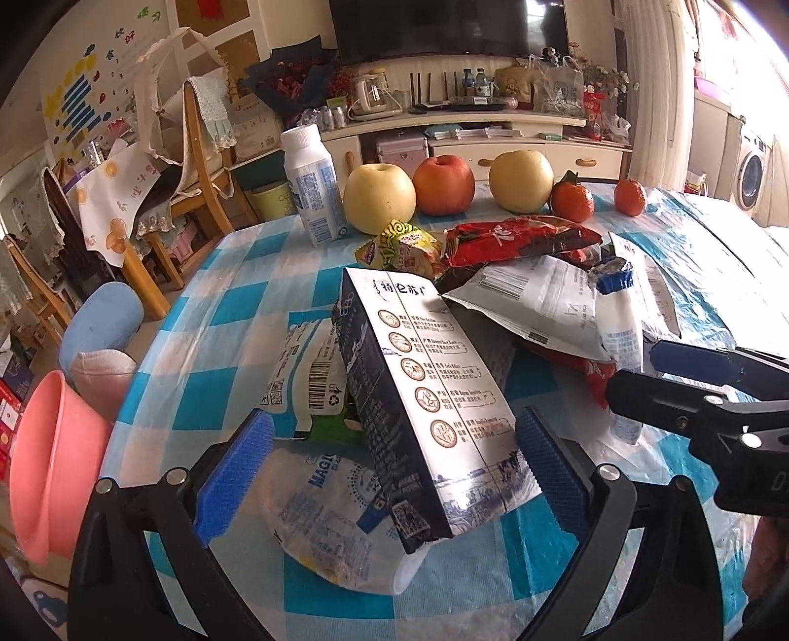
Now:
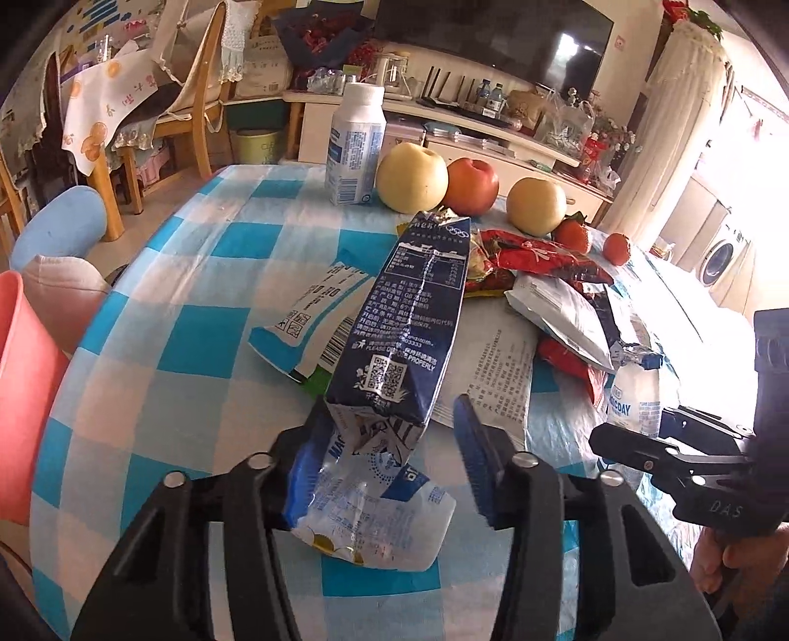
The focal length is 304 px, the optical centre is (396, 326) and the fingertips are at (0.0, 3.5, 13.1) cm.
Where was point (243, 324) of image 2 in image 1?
[232, 380]
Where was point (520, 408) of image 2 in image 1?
[499, 419]
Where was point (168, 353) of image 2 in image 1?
[179, 415]
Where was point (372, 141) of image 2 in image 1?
[324, 178]
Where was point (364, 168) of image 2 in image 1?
[328, 205]
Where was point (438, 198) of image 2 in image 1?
[409, 208]
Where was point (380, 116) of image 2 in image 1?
[323, 152]
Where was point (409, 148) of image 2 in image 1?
[363, 171]
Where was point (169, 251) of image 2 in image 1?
[178, 328]
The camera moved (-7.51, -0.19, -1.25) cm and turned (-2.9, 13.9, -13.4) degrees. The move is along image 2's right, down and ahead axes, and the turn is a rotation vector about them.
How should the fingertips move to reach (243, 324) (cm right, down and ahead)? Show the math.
Same point in image 1: (232, 380)
Lens distortion: too large to triangulate
Depth: about 18.3 cm
Right of the camera: about -10.1 cm
Down from the camera: about -0.2 cm
Offset = (right, down, depth) - fingertips = (-10.1, -0.2, 18.3) - (0.0, 3.5, 13.1) = (-10.1, -3.7, 5.2) cm
Between the fingers? no
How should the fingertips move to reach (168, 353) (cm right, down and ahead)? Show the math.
Same point in image 1: (179, 415)
Lens distortion: too large to triangulate
Depth: about 15.4 cm
Right of the camera: about -14.6 cm
Down from the camera: about 1.8 cm
Offset = (right, down, depth) - fingertips = (-14.6, 1.8, 15.4) - (0.0, 3.5, 13.1) = (-14.6, -1.7, 2.3) cm
Between the fingers? no
